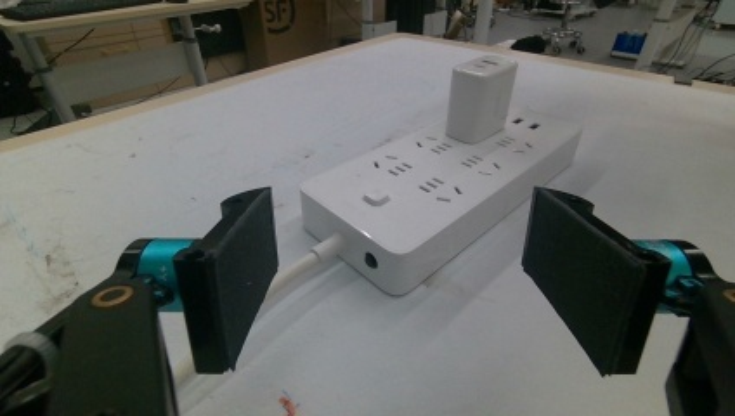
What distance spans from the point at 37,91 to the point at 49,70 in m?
1.150

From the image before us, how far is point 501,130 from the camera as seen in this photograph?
0.936ft

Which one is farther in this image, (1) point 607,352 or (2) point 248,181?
(2) point 248,181

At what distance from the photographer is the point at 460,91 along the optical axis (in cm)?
25.3

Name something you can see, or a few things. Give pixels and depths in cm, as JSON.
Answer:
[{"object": "strip", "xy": [451, 186], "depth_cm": 22.3}]

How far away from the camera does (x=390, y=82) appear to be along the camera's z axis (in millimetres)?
471

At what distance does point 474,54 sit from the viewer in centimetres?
57.9

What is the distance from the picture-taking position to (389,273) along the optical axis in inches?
7.33

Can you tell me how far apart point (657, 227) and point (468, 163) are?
0.415ft

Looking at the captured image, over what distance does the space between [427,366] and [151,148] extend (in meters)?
0.299

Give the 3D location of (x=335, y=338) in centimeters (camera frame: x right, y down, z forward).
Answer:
(-1.5, 6.0, 17.4)

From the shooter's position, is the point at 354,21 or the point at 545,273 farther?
the point at 354,21

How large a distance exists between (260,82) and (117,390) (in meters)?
0.476

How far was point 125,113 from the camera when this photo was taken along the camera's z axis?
397 millimetres

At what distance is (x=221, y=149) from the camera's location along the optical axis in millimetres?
327

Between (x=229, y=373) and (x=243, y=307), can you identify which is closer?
(x=243, y=307)

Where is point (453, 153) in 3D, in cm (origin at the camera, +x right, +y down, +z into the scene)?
(5.8, -3.7, 25.7)

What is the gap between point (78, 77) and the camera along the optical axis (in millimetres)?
1501
